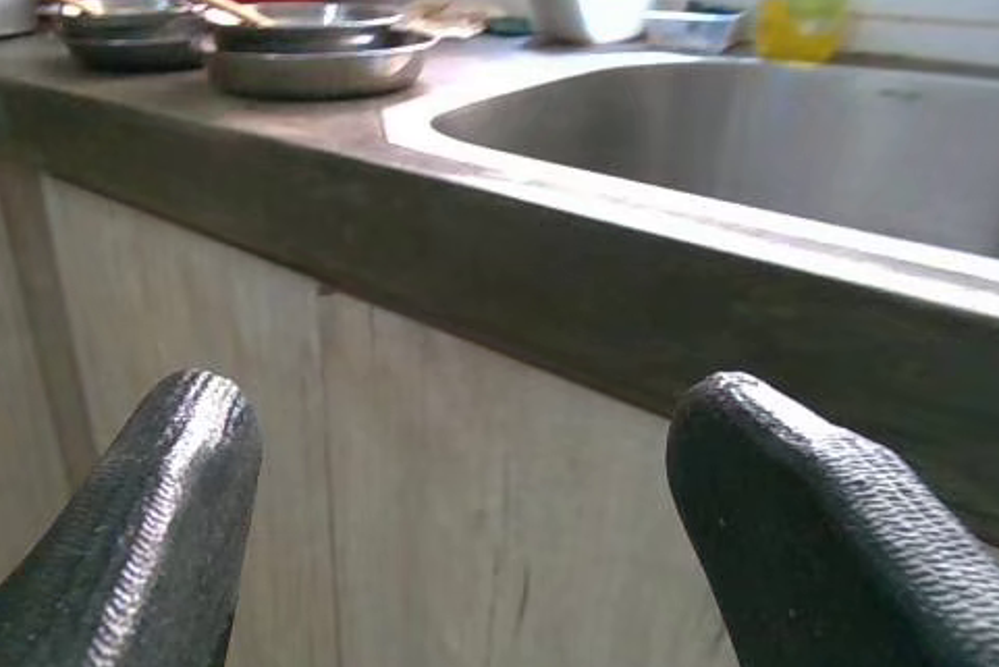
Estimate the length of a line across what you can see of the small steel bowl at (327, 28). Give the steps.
True size ≈ 12.4 cm
Edges: (212, 28), (391, 28)
Size in the image = 391 - 212 = 179 px
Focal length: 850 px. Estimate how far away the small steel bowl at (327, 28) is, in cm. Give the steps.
Depth = focal length × true size / size in the image = 850 × 12.4 / 179 = 58.9 cm
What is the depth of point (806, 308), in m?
0.305
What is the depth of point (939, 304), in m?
0.276
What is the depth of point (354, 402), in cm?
54.6
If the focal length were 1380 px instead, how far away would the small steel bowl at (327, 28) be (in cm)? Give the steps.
Depth = focal length × true size / size in the image = 1380 × 12.4 / 179 = 95.6 cm
